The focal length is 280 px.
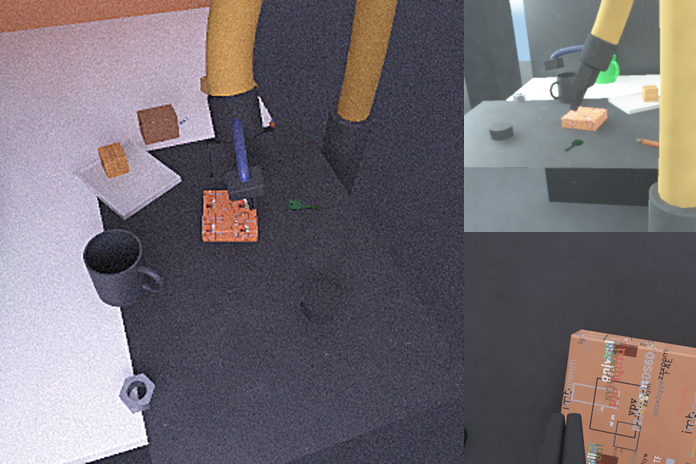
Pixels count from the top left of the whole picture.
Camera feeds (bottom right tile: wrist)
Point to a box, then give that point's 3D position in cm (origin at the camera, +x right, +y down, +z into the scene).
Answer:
(669,403), at (3.7, 2.3, 11.3)

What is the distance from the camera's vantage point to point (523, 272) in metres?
0.142

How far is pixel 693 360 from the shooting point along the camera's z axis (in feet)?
0.356

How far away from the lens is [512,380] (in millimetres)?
152

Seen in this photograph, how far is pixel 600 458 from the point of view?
0.123 meters

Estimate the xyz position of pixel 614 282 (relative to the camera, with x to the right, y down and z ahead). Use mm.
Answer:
(17, -32, 134)

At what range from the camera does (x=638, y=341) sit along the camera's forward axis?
0.127 m

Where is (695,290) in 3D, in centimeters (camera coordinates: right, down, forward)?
(5.3, -2.7, 12.7)

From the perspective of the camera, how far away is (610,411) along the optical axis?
0.389 feet

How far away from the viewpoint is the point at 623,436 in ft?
0.391

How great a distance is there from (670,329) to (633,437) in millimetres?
53

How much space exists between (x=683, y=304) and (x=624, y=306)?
0.028 m

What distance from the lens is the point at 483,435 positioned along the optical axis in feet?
0.529
